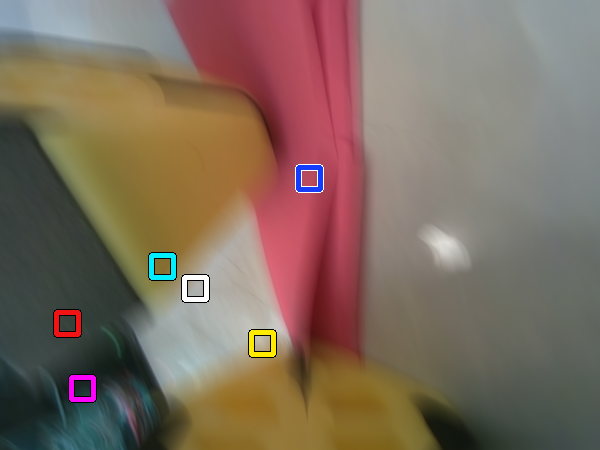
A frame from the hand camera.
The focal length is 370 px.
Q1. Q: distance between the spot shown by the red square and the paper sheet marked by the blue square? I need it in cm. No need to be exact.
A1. Approx. 5 cm.

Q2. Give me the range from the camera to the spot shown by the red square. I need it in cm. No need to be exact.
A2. Approx. 6 cm.

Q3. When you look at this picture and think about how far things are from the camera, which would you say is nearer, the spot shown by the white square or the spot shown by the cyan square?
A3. The spot shown by the cyan square.

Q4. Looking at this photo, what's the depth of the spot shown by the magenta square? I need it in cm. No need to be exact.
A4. Approx. 36 cm.

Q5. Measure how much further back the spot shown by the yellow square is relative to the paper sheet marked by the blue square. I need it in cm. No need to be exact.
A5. Approx. 4 cm.

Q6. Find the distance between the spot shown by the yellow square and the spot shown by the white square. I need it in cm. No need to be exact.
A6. Approx. 6 cm.

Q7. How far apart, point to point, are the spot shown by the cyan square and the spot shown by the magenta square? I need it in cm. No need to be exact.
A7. Approx. 39 cm.

